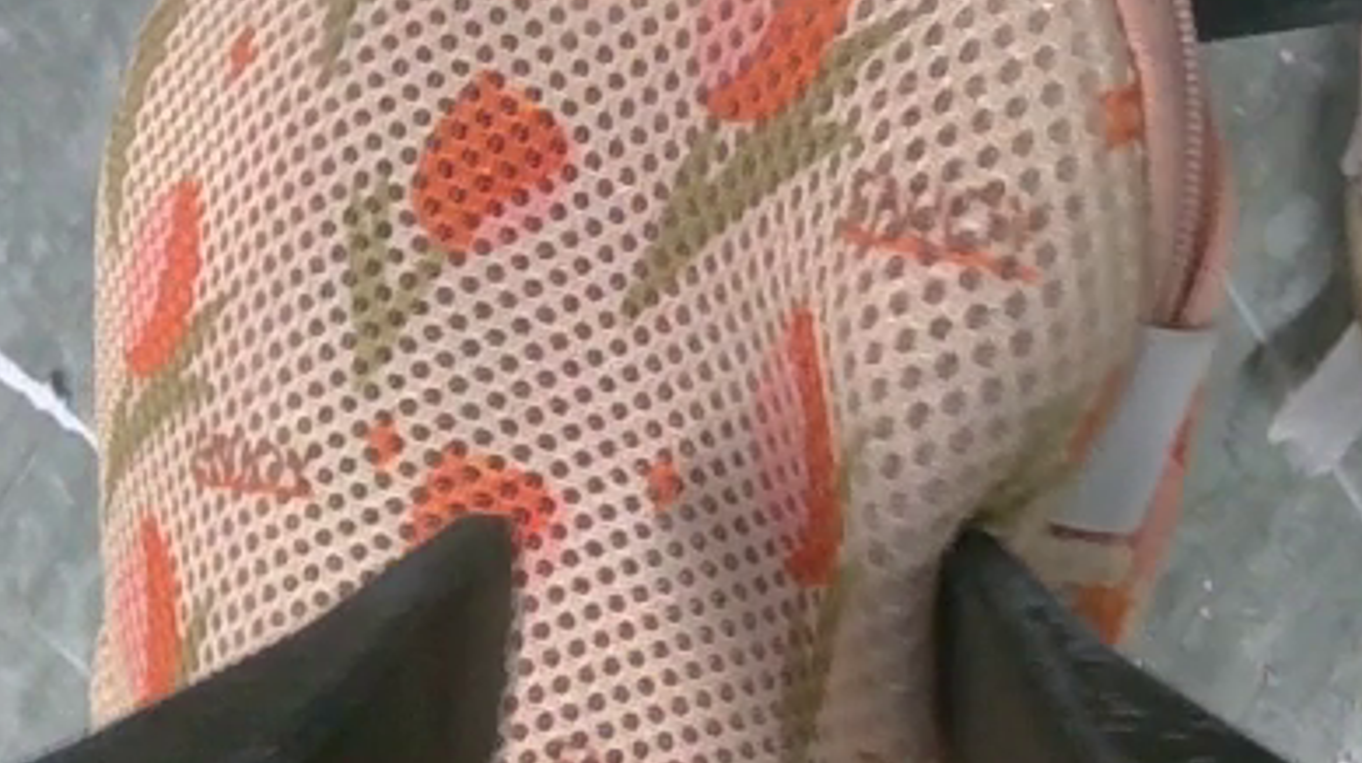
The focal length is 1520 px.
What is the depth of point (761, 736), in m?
0.14
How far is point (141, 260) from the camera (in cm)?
16.7
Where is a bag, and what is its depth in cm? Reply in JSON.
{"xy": [663, 173], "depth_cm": 14.6}
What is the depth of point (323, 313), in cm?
15.3
